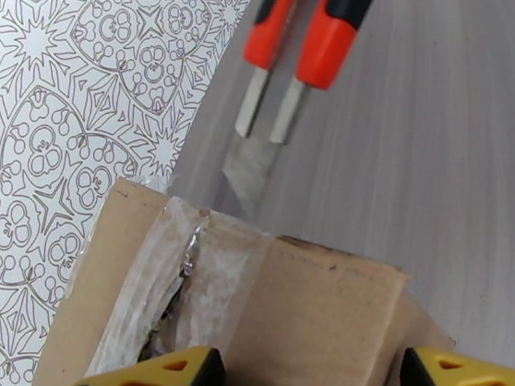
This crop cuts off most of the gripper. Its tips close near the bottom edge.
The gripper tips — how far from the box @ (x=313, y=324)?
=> Approximately 1.6 centimeters.
